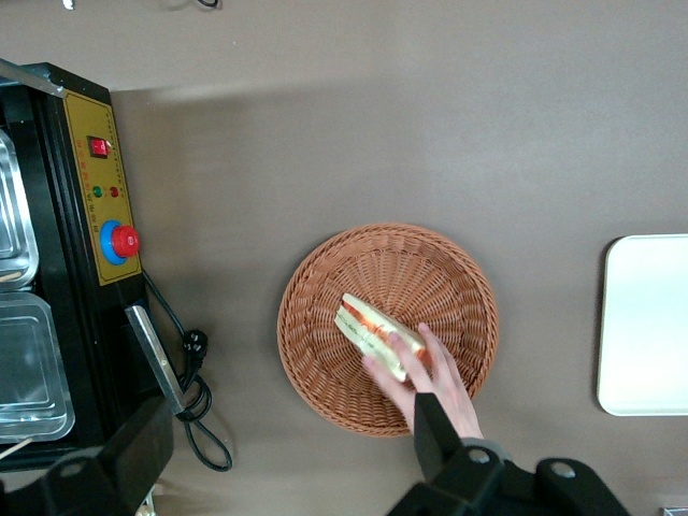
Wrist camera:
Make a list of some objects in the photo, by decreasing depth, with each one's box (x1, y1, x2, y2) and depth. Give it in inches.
1. black power cable: [143, 270, 233, 472], 23.8 in
2. white tray: [598, 234, 688, 416], 23.5 in
3. wicker basket: [277, 224, 498, 436], 23.1 in
4. clear plastic container: [0, 292, 74, 444], 20.8 in
5. clear plastic container: [0, 130, 39, 292], 19.3 in
6. black machine: [0, 60, 159, 471], 18.2 in

